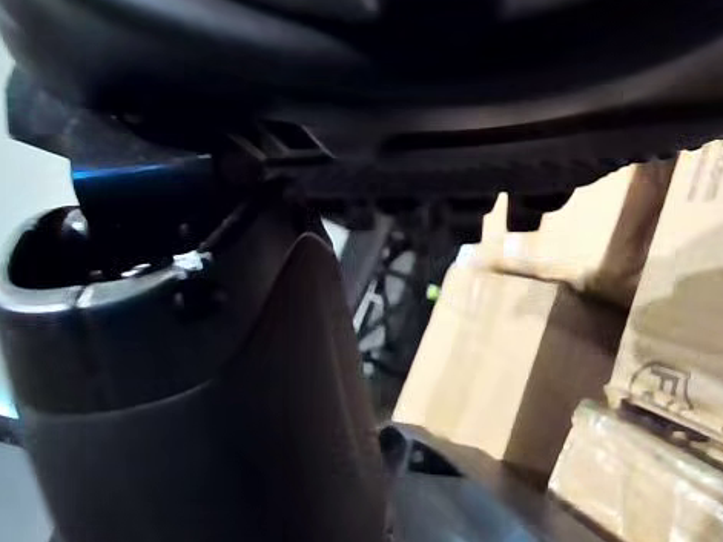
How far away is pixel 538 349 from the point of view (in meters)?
0.230

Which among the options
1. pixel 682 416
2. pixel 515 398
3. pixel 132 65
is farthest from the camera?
pixel 515 398

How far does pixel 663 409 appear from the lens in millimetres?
157

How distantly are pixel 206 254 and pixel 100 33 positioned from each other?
0.086 feet

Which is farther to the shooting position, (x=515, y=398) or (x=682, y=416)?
(x=515, y=398)

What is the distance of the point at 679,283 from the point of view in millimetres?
175

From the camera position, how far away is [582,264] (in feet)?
0.732

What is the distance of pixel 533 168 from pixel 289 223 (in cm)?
3.4

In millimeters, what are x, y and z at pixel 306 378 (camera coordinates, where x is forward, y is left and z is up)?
(65, 8, -15)

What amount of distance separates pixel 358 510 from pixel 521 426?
0.179 meters

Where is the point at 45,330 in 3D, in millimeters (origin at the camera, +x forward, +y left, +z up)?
(51, 33, -6)

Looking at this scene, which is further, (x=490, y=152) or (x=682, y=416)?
(x=682, y=416)

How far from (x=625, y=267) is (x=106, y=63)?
0.231 meters

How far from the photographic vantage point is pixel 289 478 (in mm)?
63

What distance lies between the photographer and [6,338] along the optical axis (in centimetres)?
5.4

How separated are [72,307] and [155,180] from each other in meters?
0.017

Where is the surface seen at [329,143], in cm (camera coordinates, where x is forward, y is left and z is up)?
(6.1, 0.4, 1.7)

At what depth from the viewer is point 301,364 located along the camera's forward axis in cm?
6.5

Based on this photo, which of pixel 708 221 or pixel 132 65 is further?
pixel 708 221

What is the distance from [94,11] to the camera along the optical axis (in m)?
0.050

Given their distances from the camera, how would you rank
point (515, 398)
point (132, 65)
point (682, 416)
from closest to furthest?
point (132, 65) → point (682, 416) → point (515, 398)

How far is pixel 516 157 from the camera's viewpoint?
0.203 feet
